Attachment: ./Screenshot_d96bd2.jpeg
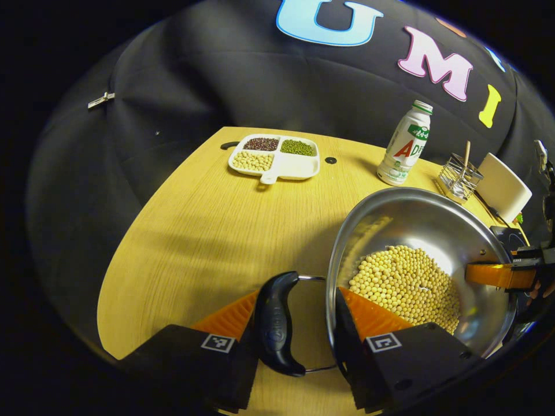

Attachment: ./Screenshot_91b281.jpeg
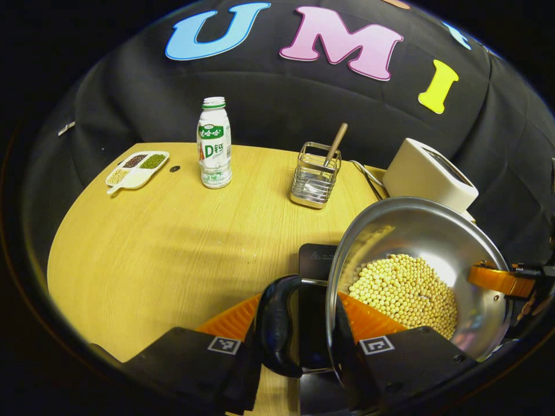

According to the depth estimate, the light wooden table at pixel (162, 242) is 26 centimeters from the camera.
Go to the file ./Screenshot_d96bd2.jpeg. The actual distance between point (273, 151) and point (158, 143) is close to 45 centimeters.
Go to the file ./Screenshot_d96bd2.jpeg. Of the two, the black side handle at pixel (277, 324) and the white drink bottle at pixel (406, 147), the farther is the white drink bottle.
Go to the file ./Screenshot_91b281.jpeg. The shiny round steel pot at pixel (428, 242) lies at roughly 19 centimeters from the camera.
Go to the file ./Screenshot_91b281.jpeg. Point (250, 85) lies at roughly 45 centimeters from the camera.
